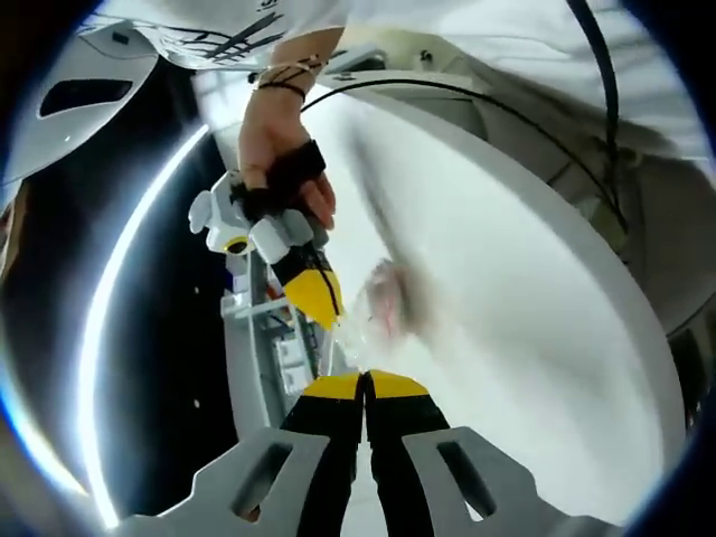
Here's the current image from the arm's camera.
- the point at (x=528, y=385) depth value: 0.106 meters
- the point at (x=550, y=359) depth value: 0.086 meters
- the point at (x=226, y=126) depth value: 4.205 meters
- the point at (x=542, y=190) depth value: 0.073 meters
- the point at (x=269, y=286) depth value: 3.704 meters
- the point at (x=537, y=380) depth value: 0.097 meters
